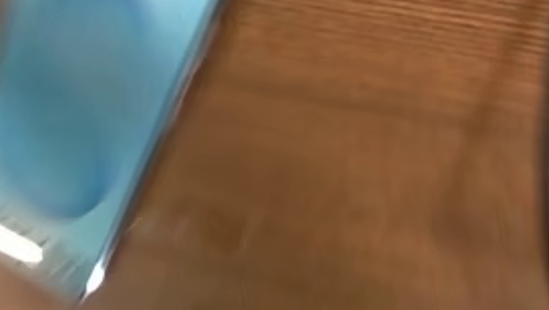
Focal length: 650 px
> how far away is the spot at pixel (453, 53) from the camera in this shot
Approximately 198 mm
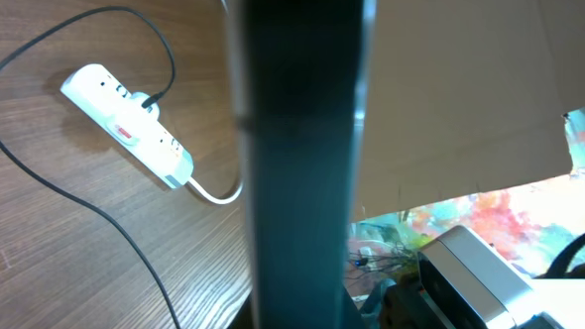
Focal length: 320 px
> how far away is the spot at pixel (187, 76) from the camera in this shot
Approximately 621 mm
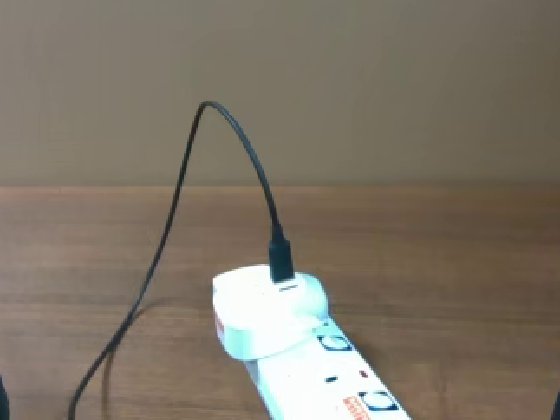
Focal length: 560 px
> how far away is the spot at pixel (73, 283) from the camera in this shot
Approximately 477 mm
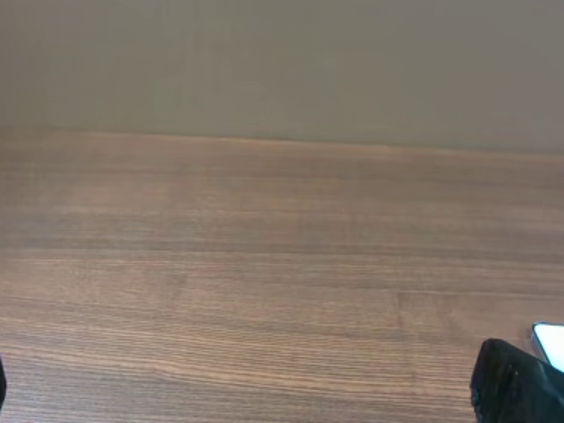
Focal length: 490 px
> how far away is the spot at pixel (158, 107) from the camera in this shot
Approximately 623 mm
